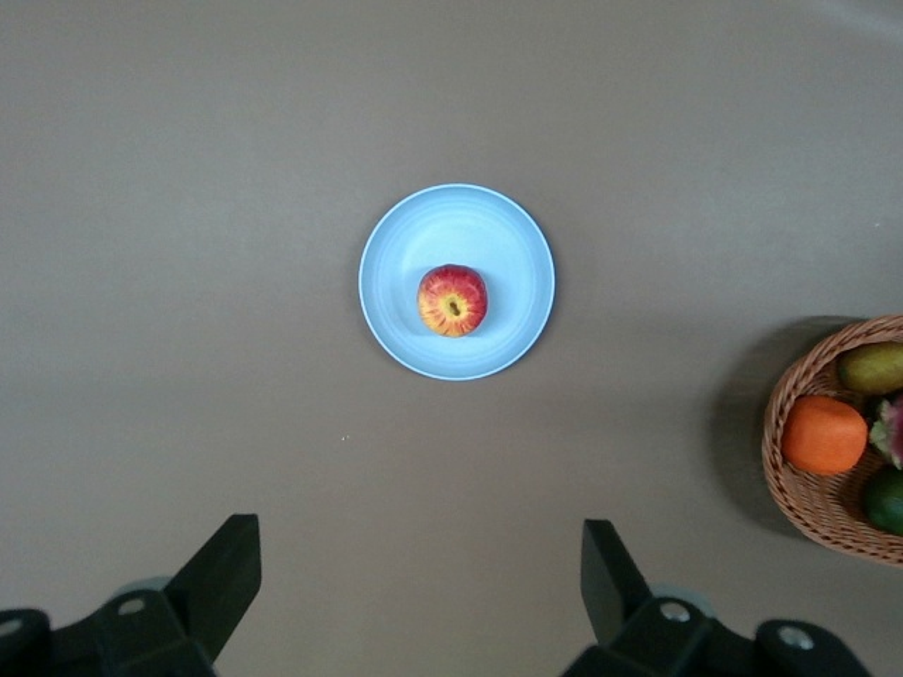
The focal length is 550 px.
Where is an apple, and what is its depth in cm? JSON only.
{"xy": [453, 302], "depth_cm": 51.8}
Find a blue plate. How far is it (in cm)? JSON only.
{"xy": [462, 224], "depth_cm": 56.4}
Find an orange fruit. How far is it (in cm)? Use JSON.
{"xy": [826, 433], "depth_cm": 50.5}
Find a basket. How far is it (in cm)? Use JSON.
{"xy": [823, 508], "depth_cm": 56.8}
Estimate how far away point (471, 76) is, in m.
0.549
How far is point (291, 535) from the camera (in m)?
0.627
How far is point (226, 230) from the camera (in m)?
0.580
